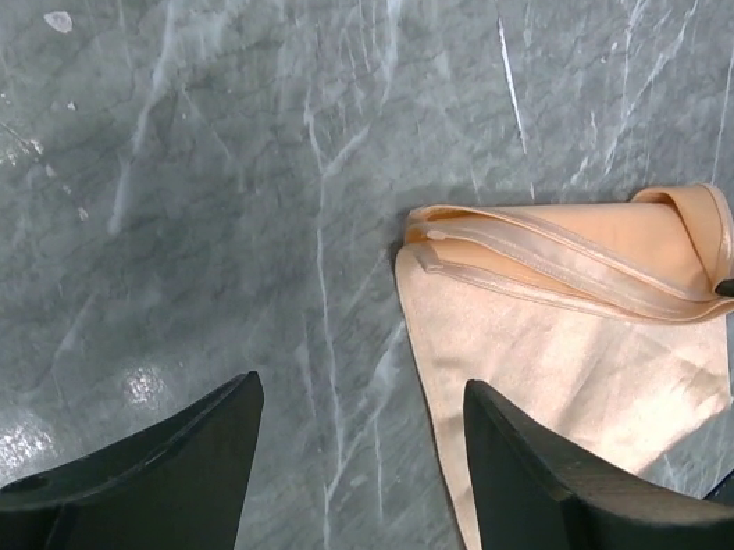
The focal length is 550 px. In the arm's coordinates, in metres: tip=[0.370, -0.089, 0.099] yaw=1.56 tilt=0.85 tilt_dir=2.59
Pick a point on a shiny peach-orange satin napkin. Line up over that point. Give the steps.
Shiny peach-orange satin napkin: at (585, 310)
Where the gripper would land: (259, 333)
Offset right in the picture ≈ 0.177 m
Offset up in the picture ≈ 0.001 m
Picture right, in the arm's axes = (cos(yaw), sin(yaw)) = (cos(1.56), sin(1.56)) = (0.011, 1.000)
Picture up, in the arm's axes = (-sin(yaw), cos(yaw)) = (-1.000, 0.011)
Move = offset right · picture right + offset up · picture up = 0.177 · (0.011, 1.000) + 0.001 · (-1.000, 0.011) = (0.001, 0.177) m
Target = tip + move = (0.370, -0.089) + (0.001, 0.177) = (0.371, 0.088) m
Distance to move = √(0.001² + 0.177²) = 0.177 m
Lined up before moving (within 0.02 m)? 0.177 ≥ 0.02, so no
